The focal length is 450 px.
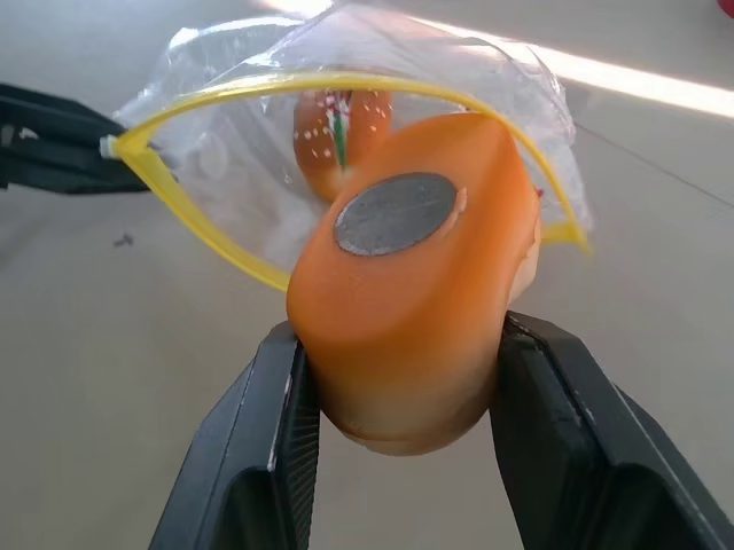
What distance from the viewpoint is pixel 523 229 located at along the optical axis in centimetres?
8.1

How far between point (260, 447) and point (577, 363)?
0.047m

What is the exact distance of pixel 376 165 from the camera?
94 mm

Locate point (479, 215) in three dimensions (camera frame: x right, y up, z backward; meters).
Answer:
(0.020, 0.010, -0.075)

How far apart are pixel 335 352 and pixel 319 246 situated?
0.023m

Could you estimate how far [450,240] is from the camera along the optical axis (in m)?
0.072

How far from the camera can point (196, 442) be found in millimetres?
62

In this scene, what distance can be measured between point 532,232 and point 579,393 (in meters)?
0.035

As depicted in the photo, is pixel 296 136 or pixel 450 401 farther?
pixel 296 136

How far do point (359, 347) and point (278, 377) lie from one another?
1.3 cm

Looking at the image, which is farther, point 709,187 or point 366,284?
point 709,187

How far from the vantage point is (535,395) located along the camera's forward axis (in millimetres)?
64

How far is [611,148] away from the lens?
0.767ft

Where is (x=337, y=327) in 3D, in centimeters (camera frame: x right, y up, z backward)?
(-0.4, -0.8, -6.9)

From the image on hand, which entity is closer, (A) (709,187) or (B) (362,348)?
(B) (362,348)

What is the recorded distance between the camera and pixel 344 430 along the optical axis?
0.077 meters

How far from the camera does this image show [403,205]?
8.1 centimetres

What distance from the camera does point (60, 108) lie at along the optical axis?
15.6 cm

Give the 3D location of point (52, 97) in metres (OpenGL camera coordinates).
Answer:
(-0.111, 0.065, -0.159)

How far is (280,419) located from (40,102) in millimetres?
159
